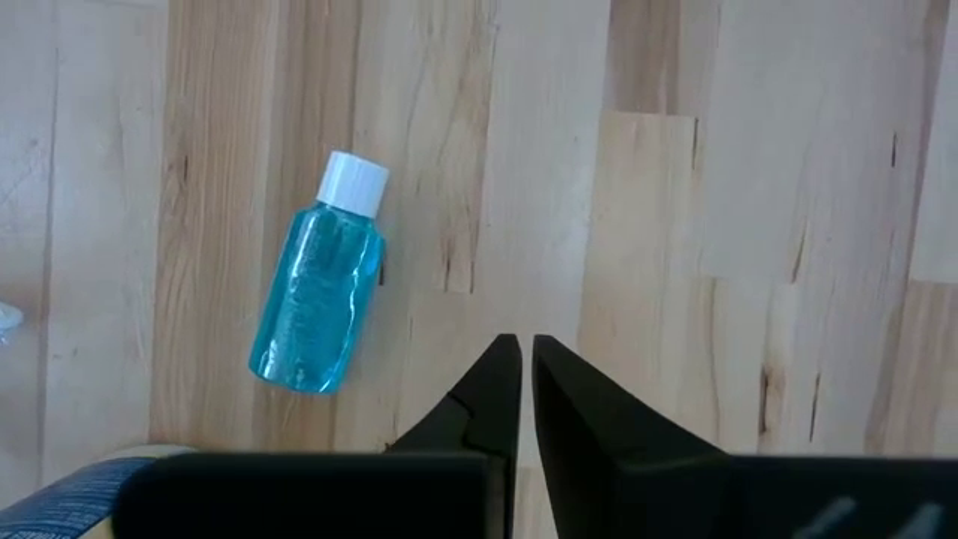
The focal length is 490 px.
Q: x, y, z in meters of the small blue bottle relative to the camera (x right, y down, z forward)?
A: (-0.056, -0.001, 0.179)
